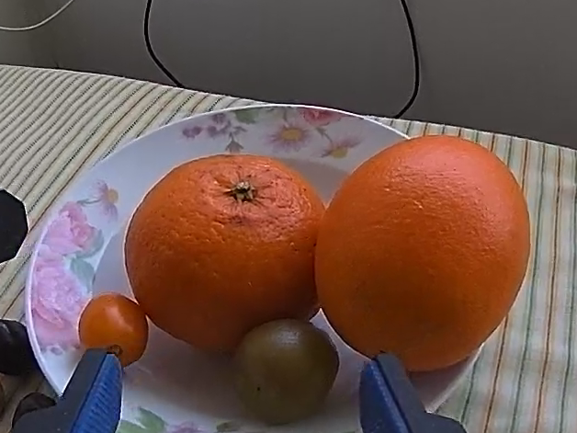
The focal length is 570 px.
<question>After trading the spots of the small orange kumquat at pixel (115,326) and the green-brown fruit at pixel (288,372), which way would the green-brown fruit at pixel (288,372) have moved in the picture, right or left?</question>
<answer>Left.</answer>
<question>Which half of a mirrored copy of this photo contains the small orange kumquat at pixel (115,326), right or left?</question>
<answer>Right.</answer>
